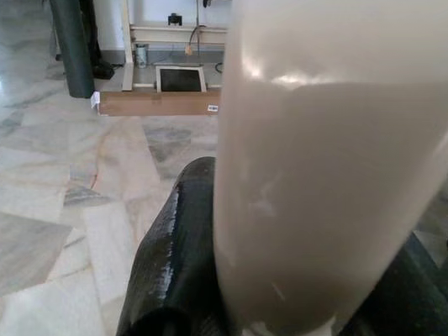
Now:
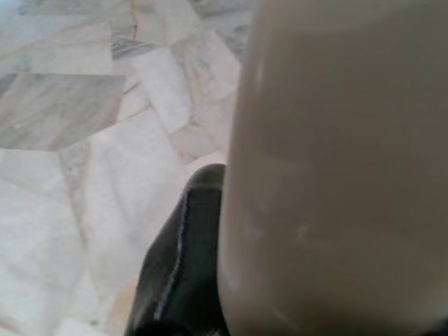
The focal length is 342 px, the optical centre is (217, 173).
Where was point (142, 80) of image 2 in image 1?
[88, 234]
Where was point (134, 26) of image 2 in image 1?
[95, 175]
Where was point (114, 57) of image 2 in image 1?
[66, 204]
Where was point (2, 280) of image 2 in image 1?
out of view
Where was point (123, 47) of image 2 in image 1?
[78, 195]
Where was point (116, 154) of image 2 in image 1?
[33, 323]
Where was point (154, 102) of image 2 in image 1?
[94, 263]
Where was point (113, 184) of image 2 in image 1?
out of view
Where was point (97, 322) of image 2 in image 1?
out of view
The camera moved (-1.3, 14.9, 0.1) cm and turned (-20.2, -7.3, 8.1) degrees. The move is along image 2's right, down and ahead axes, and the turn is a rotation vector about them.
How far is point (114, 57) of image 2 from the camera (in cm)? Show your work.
Same point in image 1: (66, 204)
Lens distortion: small
Corrected for the turn = (66, 204) rotated by (20.2, 7.3, -8.1) degrees = (110, 101)
Disparity in y = 101 - 57 = 44 px
Pixels from centre = 101 - 173 = -72 px
Depth = (focal length × move down - pixels from centre × move ahead) / disparity = (342 × 14.9 - (-72) × 0.1) / 44 = (5095.8 - (-7.2)) / 44 = 5103 / 44 = 116.0 cm
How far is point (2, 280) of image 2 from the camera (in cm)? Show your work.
Same point in image 1: out of view, so can't triangulate
Estimated depth ≈ 81.5 cm
